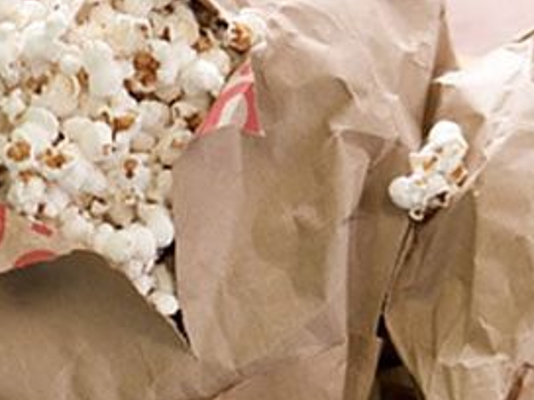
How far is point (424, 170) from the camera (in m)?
1.18
